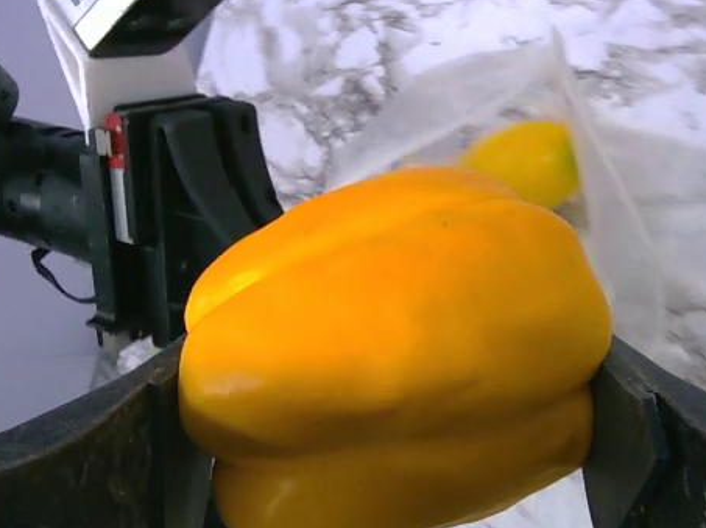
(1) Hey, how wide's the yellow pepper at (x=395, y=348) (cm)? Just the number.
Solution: 8.1
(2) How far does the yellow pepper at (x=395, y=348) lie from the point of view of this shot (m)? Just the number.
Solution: 0.103
